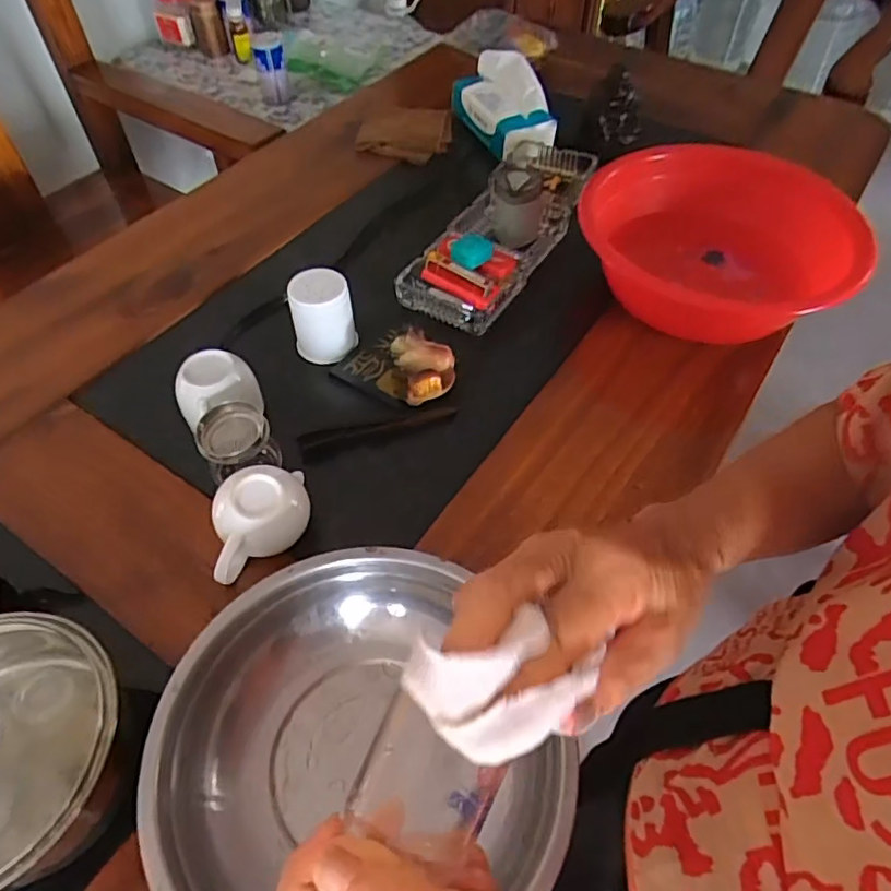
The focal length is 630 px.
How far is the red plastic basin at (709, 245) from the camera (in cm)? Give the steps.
Endpoints: (585, 240), (877, 240)
Actual size ≈ 34.2 cm
Apparent size = 877 - 585 = 292 px
Depth = focal length * actual size / apparent size = 630 * 34.2 / 292 = 73.8 cm
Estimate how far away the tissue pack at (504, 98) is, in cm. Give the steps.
Endpoints: (480, 53), (517, 145)
Actual size ≈ 14.6 cm
Apparent size = sqrt((517 - 480)^2 + (145 - 53)^2) = 99 px
Depth = focal length * actual size / apparent size = 630 * 14.6 / 99 = 92.9 cm
